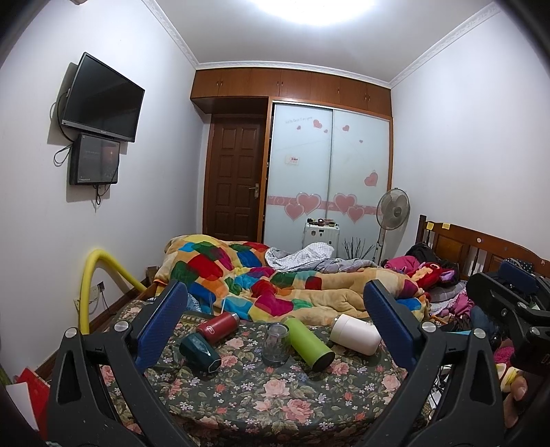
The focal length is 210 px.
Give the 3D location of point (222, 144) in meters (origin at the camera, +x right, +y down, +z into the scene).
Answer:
(-0.794, -1.154, 2.946)

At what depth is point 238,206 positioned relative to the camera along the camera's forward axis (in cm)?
307.2

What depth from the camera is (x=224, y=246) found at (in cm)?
124.3

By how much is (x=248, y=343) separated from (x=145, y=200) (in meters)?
1.699

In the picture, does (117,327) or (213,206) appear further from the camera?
(213,206)

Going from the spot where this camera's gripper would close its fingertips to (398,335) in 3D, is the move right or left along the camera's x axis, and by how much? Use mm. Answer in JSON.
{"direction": "right", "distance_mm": 54}

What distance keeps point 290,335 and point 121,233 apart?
1.506 metres

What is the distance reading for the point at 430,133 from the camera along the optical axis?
1476 millimetres

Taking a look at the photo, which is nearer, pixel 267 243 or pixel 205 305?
pixel 205 305

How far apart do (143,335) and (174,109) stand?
2.477 metres

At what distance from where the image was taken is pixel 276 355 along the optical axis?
43.8 cm

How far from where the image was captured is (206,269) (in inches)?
37.13

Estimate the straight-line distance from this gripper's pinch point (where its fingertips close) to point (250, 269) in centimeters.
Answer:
108.0

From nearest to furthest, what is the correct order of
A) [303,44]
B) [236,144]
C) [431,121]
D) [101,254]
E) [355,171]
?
[101,254], [431,121], [303,44], [355,171], [236,144]

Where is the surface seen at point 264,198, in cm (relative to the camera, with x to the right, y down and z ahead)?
(-12.5, -26.2, 240.8)

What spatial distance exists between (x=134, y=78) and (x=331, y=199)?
2.373 meters

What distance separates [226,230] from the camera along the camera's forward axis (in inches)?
123.28

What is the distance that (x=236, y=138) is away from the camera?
115.36 inches

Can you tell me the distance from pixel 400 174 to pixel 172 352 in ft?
8.455

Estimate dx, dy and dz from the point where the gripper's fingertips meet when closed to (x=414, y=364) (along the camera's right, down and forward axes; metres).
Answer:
(0.054, 0.021, -0.077)

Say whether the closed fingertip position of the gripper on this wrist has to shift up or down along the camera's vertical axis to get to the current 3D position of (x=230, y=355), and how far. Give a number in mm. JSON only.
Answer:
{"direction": "down", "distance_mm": 305}

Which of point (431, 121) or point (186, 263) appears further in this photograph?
point (431, 121)

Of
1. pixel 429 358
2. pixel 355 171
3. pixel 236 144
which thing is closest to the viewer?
pixel 429 358

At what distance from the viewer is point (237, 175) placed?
9.868ft

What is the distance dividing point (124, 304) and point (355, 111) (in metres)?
3.136

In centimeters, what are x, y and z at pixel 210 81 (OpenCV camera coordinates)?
(-82.7, -178.6, 217.2)

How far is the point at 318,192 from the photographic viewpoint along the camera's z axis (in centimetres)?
241.2
